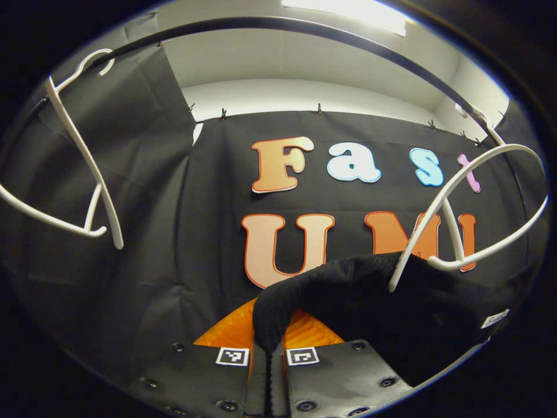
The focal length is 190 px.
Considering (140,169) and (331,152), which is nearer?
(140,169)

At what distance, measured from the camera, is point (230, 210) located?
0.729 m

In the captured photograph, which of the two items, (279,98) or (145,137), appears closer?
(145,137)

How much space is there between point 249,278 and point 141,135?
2.365ft

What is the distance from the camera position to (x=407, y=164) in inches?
27.55

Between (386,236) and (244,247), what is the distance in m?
0.525

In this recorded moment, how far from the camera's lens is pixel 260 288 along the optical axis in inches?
23.31

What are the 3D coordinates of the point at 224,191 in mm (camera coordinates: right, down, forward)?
(-229, -87, 768)

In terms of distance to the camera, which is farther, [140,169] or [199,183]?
[199,183]

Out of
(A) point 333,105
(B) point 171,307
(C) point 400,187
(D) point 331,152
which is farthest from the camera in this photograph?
(A) point 333,105

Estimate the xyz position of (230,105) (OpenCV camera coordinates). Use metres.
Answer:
(-0.410, -1.051, 1.373)

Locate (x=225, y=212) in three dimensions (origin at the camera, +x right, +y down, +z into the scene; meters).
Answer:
(-0.215, 0.017, 0.731)

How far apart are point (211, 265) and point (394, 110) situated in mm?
2307

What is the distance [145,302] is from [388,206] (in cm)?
96.3

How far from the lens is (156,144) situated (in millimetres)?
597

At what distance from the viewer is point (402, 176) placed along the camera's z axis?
2.222ft

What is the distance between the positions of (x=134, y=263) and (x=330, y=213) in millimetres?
713

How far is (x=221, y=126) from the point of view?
93.5 cm

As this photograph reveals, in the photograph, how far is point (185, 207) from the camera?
69.1 cm

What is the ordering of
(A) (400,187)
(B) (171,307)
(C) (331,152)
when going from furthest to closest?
(C) (331,152)
(A) (400,187)
(B) (171,307)

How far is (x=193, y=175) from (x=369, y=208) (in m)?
0.763

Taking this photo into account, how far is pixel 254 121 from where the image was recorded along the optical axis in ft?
3.051

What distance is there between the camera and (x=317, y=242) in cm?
62.4
